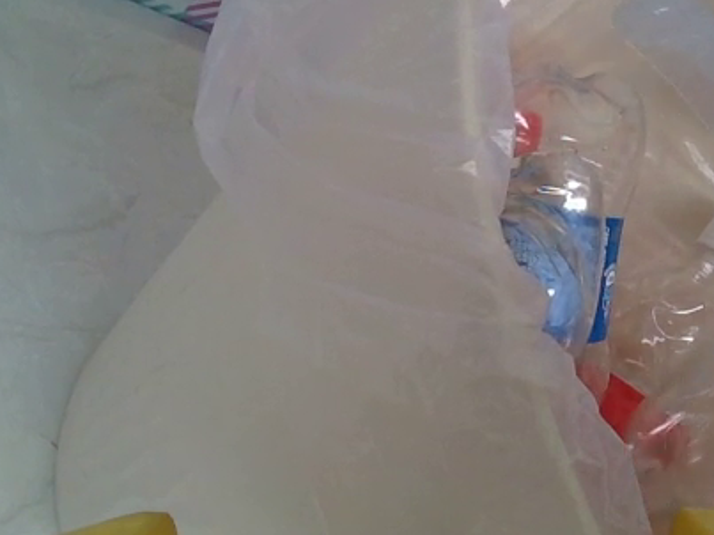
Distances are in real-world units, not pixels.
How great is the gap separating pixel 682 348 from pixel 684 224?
0.179 feet

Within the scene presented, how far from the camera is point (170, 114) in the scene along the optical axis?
1.398 feet

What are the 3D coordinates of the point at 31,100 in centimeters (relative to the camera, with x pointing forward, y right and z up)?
(37.9, -16.9, 8.7)

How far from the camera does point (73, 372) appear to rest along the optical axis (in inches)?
13.45

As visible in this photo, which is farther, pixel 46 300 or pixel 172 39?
pixel 172 39

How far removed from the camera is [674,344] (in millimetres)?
296

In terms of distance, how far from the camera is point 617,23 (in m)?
0.251

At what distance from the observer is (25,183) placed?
362mm

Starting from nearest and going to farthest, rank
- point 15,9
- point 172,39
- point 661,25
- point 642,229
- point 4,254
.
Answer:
point 661,25 < point 642,229 < point 4,254 < point 15,9 < point 172,39

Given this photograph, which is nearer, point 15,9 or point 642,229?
point 642,229

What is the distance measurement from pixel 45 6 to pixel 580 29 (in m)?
0.301

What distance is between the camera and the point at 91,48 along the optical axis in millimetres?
411

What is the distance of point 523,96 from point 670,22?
0.060 m

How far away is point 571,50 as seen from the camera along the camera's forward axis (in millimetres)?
265

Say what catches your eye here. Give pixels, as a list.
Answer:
- clear liner (372,390)

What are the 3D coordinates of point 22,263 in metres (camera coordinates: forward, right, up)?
(0.347, -0.160, 0.002)

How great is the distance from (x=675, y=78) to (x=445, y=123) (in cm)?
21.2

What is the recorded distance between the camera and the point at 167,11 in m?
0.466
